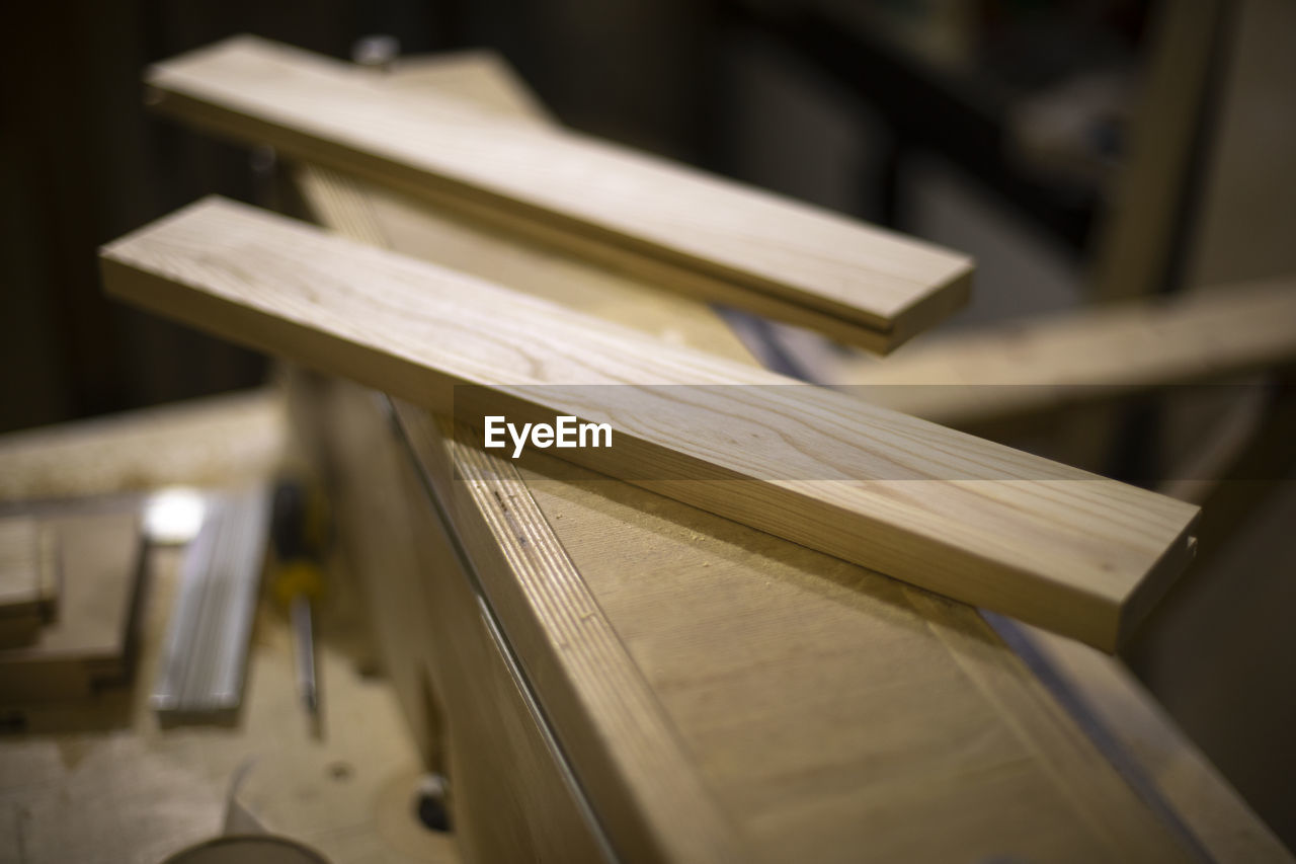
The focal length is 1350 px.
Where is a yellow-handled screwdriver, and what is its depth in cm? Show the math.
Pixel: (300, 581)
Edge pixels: (292, 480), (318, 732)
Span in the image = √((318 - 292)² + (732 - 480)²) = 253 px
Actual span ≈ 14.9 cm
Depth = focal length · actual span / span in the image = 1350 · 14.9 / 253 = 79.5 cm
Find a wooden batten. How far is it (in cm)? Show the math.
Pixel: (662, 449)
Edge pixels: (110, 246), (1167, 581)
Span in the image = √((1167 - 110)² + (581 - 246)²) = 1109 px
Actual span ≈ 42.4 cm
Depth = focal length · actual span / span in the image = 1350 · 42.4 / 1109 = 51.6 cm
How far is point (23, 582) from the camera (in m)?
0.661
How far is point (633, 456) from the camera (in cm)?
51.5
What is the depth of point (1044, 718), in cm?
44.6
